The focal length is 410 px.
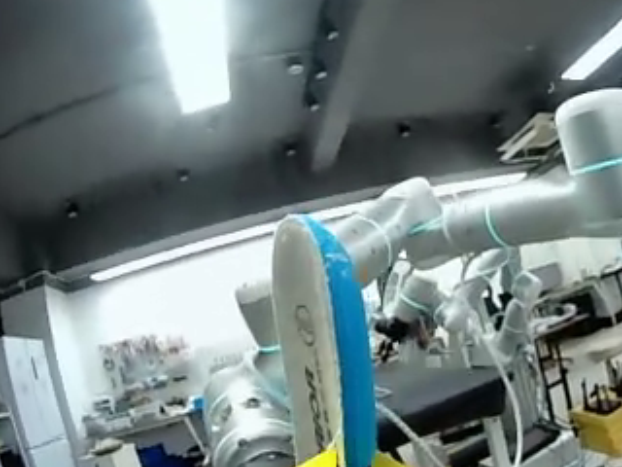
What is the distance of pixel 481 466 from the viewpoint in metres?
1.472

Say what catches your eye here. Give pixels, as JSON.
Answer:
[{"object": "insole", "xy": [323, 333]}]

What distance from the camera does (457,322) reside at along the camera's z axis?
136.2 centimetres

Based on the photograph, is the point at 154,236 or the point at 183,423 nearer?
the point at 183,423

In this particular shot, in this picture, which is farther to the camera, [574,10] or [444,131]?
[444,131]

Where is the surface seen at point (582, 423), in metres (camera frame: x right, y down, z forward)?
(1.437, 0.964, 1.662)

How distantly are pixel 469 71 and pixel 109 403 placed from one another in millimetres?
5541

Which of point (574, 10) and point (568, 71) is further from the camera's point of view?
point (574, 10)

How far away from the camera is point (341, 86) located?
10.683ft

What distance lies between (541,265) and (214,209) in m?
4.390

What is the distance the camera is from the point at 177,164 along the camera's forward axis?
436.7cm

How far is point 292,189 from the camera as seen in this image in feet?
15.781

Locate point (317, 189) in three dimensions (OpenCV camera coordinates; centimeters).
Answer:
(7.4, -51.7, 483.1)

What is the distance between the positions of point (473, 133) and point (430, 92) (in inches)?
48.56

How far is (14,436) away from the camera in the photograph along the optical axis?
8.880 feet

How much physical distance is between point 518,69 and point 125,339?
18.337ft

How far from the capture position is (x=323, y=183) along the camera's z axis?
485.6cm

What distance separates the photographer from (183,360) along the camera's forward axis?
14.973ft
